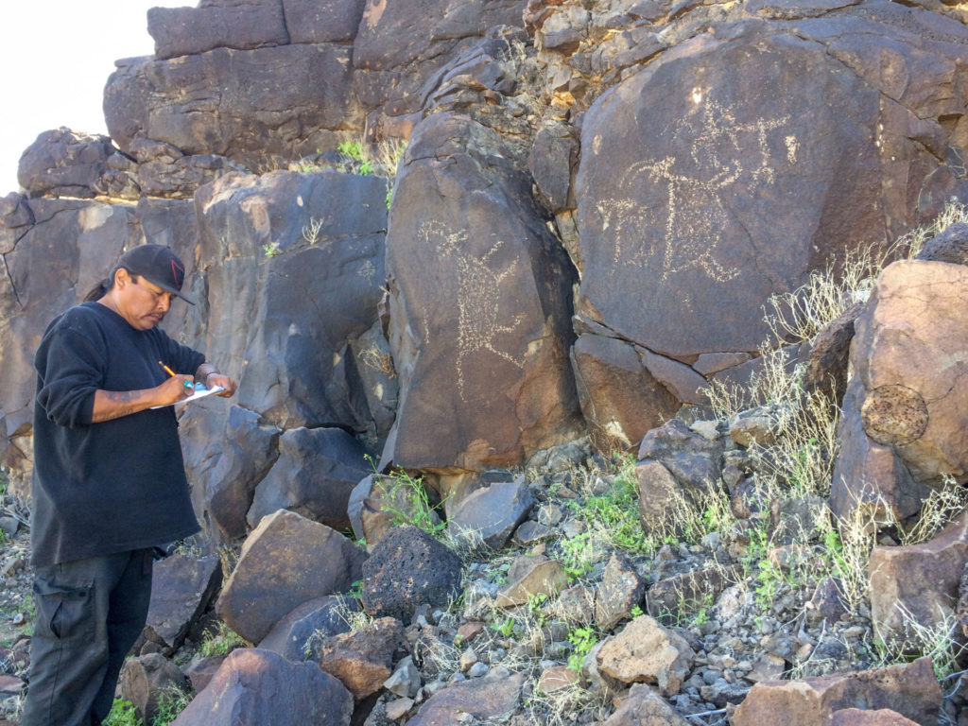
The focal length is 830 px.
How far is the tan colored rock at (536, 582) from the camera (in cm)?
369.1
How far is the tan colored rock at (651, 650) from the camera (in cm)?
281.2
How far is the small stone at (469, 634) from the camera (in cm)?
364.3
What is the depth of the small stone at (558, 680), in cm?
301.8
